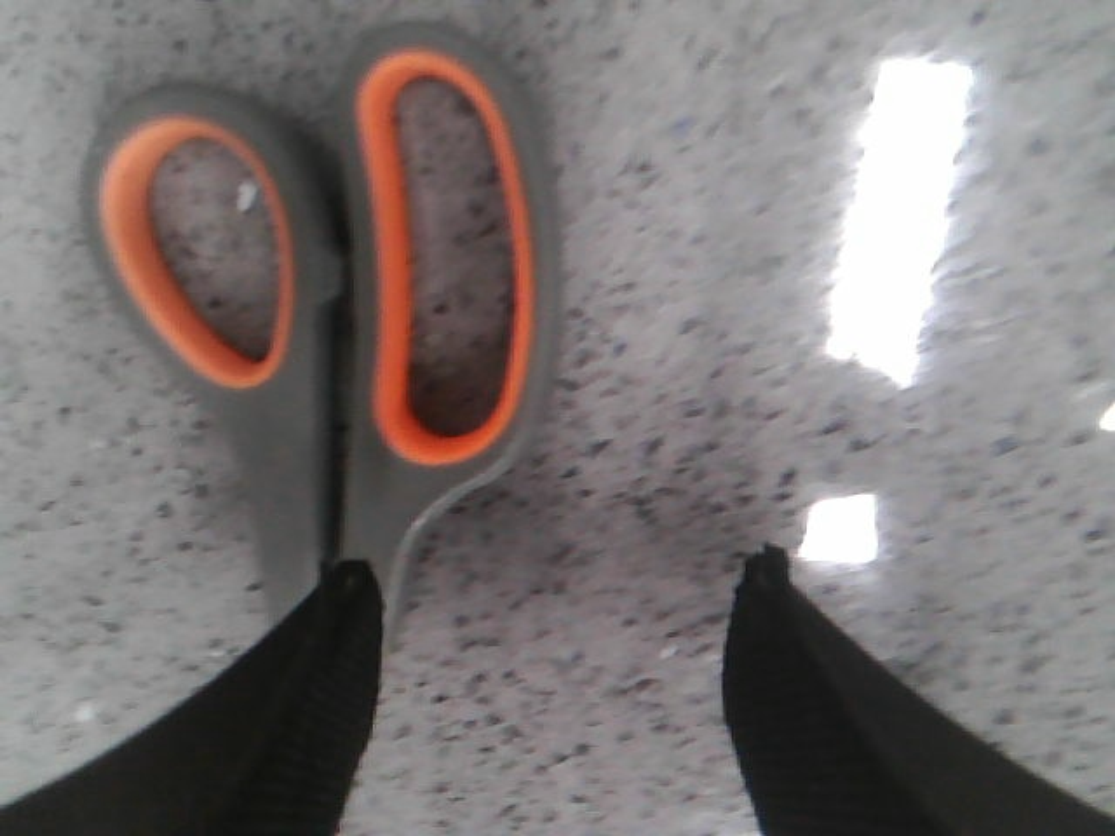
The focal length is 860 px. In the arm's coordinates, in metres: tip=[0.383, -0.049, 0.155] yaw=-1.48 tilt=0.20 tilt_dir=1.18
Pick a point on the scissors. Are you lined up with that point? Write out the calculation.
Scissors: at (345, 474)
Where the gripper would land: (588, 521)
Gap right in the picture ≈ -0.041 m
Gap up in the picture ≈ 0.008 m
Picture right, in the arm's axes = (cos(yaw), sin(yaw)) = (cos(-1.48), sin(-1.48)) = (0.091, -0.996)
Picture up, in the arm's axes = (-sin(yaw), cos(yaw)) = (0.996, 0.091)
Move = gap right × picture right + gap up × picture up = -0.041 × (0.091, -0.996) + 0.008 × (0.996, 0.091) = (0.004, 0.042) m
New position = tip + move = (0.383, -0.049) + (0.004, 0.042) = (0.387, -0.007) m
Distance to move = √(0.004² + 0.042²) = 0.042 m
Lined up (within 0.02 m)? 0.042 ≥ 0.02, so no
